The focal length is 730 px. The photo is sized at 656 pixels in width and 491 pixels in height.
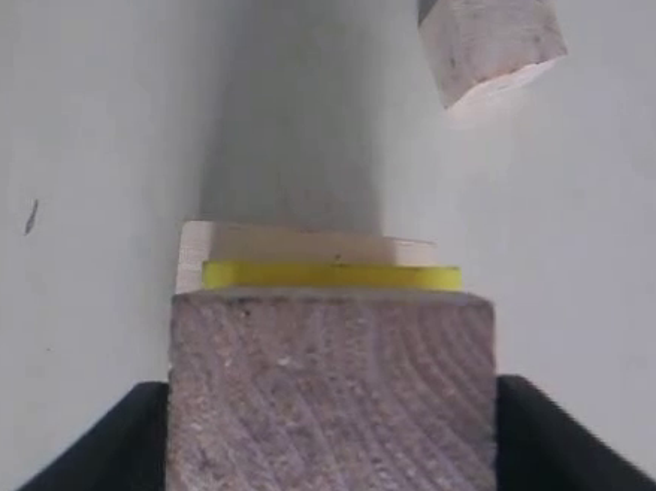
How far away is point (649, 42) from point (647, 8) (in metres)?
0.017

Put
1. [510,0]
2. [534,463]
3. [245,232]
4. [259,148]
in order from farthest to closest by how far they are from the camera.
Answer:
[259,148] > [510,0] > [245,232] > [534,463]

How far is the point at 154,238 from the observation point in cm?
30.7

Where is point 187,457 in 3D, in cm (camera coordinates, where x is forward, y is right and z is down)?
(9.8, -1.9, 2.8)

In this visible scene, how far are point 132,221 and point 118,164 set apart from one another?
0.081 ft

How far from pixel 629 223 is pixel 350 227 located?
0.128m

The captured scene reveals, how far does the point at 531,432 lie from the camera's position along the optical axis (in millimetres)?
97

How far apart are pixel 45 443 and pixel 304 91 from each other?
18.0 centimetres

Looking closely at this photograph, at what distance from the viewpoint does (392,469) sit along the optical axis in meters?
0.100

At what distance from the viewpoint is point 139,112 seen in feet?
1.019

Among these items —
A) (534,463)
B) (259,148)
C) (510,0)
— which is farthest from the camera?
(259,148)

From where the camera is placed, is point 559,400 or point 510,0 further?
point 559,400

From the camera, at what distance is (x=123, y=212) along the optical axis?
0.306m

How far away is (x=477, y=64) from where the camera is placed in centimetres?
28.7

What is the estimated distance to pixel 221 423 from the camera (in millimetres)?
100

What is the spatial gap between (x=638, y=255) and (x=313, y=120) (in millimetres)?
159

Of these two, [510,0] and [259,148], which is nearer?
[510,0]

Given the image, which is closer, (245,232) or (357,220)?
(245,232)

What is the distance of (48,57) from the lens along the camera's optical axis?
30.8 cm

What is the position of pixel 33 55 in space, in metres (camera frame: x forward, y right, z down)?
(0.307, -0.123, -0.079)

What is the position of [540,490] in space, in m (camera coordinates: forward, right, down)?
(0.084, 0.024, 0.027)

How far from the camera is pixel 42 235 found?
30.2cm

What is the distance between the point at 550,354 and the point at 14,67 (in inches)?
10.21
